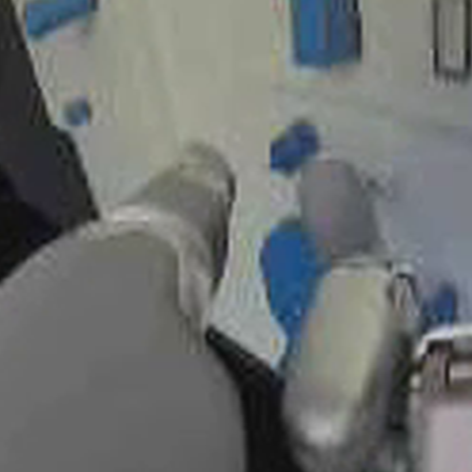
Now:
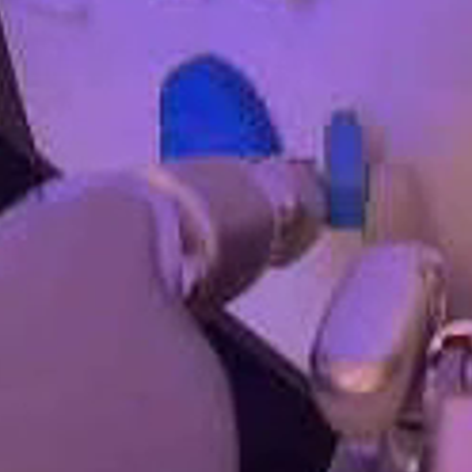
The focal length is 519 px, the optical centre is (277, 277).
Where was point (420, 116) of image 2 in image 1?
out of view
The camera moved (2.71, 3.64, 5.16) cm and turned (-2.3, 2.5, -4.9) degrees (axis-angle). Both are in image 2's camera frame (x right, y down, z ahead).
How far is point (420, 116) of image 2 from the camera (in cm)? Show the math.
Match in image 1: out of view, so can't triangulate
Depth ≈ 13.1 cm
